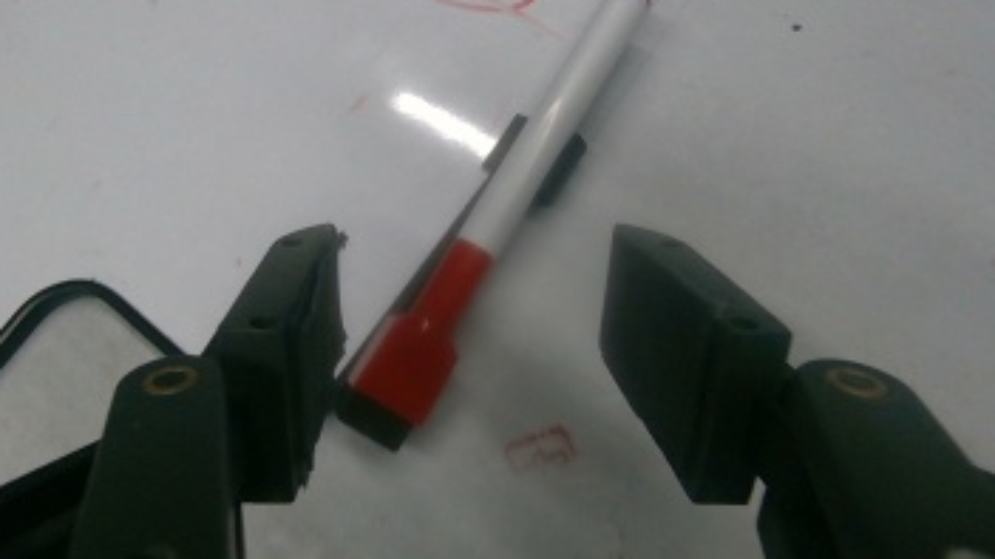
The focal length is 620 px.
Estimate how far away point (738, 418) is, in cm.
7.4
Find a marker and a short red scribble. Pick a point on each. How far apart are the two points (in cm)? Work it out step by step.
Marker: pixel (392, 384), depth ≈ 12.6 cm
Short red scribble: pixel (542, 446), depth ≈ 12.8 cm
Gap across the image ≈ 3.4 cm
Depth gap = 12.8 − 12.6 = 0.2 cm
Straight-line distance = √(gap across the image² + depth gap²) = √(3.4² + 0.2²) = 3.4 cm
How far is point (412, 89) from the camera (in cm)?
16.2
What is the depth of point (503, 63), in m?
0.159
